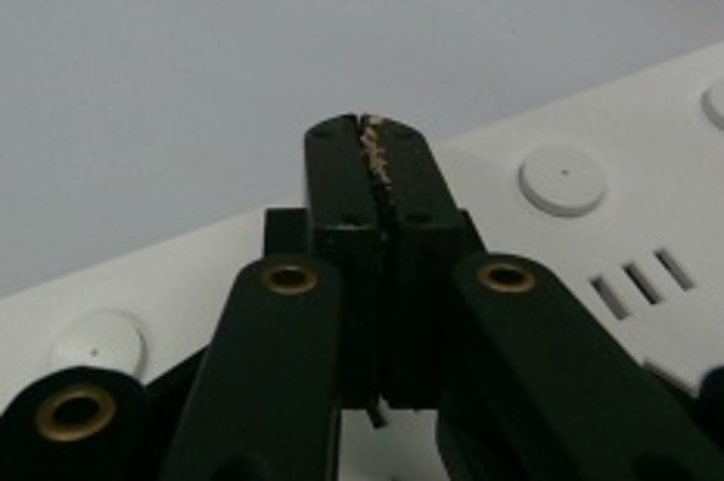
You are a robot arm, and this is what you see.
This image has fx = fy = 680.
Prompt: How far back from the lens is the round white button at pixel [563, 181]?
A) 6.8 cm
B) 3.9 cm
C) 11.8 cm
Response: C

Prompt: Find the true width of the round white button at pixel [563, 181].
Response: 1.4 cm

